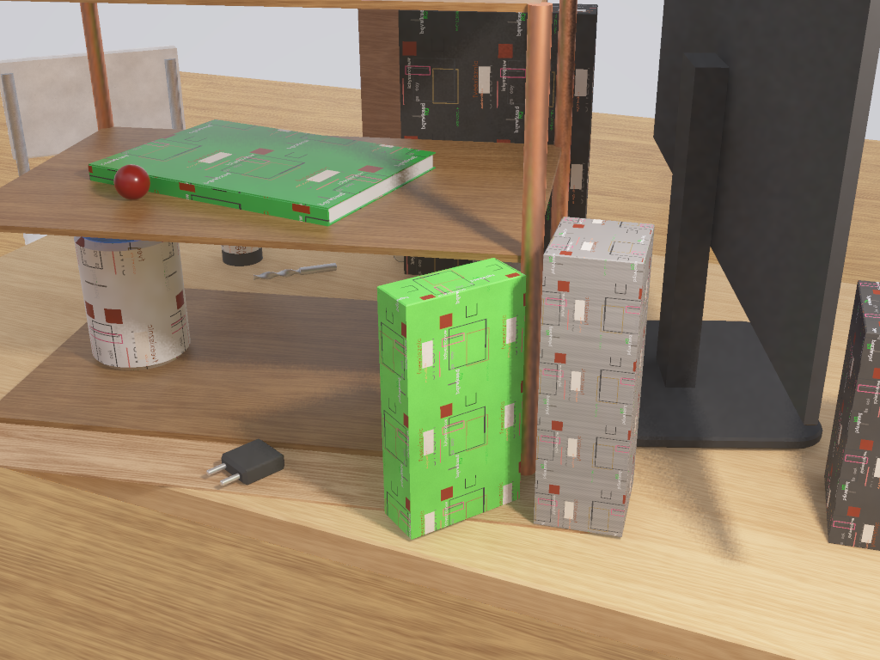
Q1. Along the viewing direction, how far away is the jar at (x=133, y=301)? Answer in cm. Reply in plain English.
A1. The depth is 93.5 centimeters.

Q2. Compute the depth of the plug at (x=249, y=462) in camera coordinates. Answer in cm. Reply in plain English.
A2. Approximately 81.5 centimeters.

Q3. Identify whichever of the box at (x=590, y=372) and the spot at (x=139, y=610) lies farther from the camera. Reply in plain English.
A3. The spot at (x=139, y=610) is the more distant one.

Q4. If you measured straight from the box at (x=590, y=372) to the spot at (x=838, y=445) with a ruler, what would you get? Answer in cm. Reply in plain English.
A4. About 19.3 centimeters apart.

